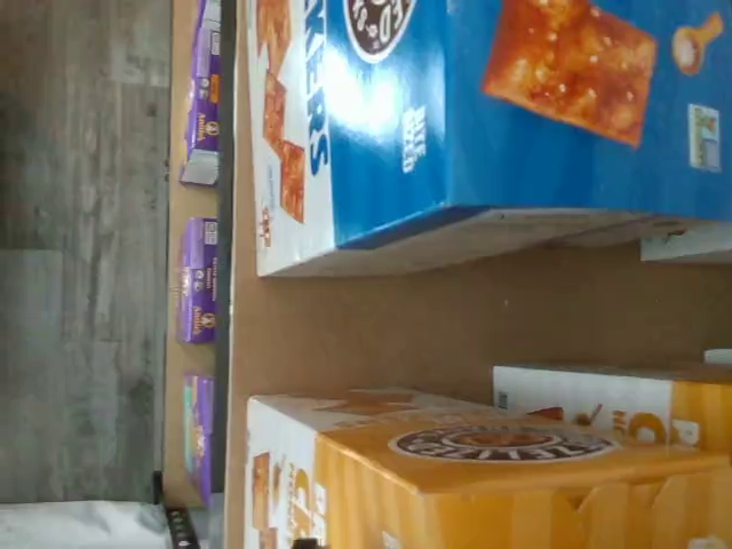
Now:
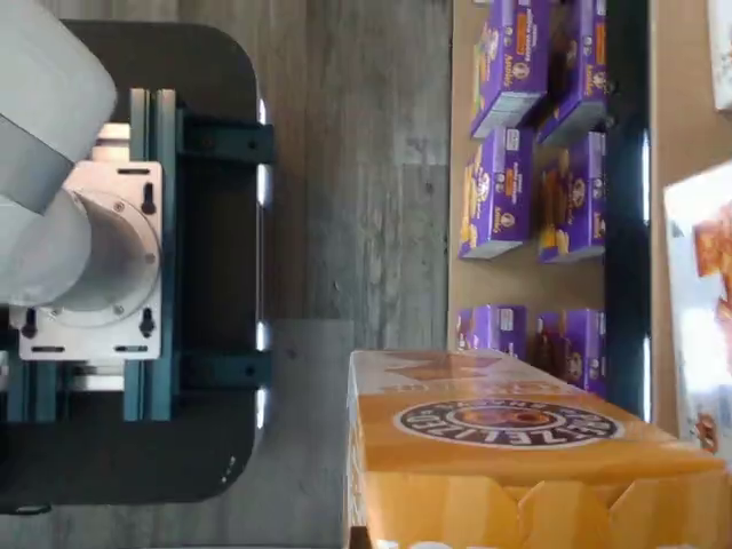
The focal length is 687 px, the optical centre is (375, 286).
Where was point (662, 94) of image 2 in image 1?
out of view
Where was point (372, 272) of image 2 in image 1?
[84, 199]
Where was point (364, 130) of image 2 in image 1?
[76, 42]
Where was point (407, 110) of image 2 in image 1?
[127, 24]
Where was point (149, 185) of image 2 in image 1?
out of view
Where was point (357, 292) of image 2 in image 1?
[66, 220]
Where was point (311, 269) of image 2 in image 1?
[9, 192]
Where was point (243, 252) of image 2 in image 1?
out of view
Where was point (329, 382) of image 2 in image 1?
[31, 320]
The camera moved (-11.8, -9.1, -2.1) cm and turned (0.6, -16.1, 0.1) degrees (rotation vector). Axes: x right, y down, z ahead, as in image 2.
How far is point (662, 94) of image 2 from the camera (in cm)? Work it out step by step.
In image 1: out of view, so can't triangulate
Depth by eye ≈ 37.1 cm
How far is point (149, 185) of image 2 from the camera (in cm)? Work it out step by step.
In image 1: out of view, so can't triangulate
Depth by eye ≈ 66.7 cm
